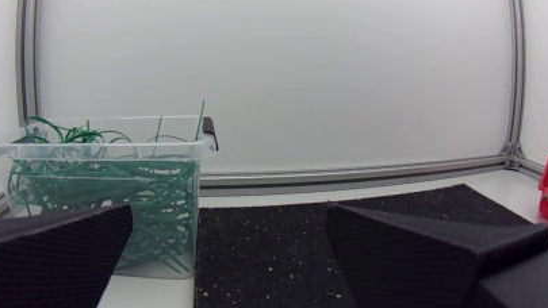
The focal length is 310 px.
Of the surface at (61, 189) and the surface at (459, 108), the shallower in depth is the surface at (61, 189).
In camera coordinates, the surface at (305, 233) has a depth of 44.8 cm.
Between the surface at (440, 91) and the surface at (43, 297), the lens is nearest to the surface at (43, 297).
The distance from the camera to the surface at (108, 131) comes out to 40.6 cm.
The distance between the lens and the surface at (325, 237) is 43.8 cm.
The estimated distance from the surface at (459, 108) to the surface at (43, 297) is 91.2 cm.
The real-world distance between the surface at (305, 233) and the surface at (325, 237) is approximately 3.1 cm.
The 3D distance between the surface at (440, 91) and the surface at (61, 189) comes to 82.5 cm.
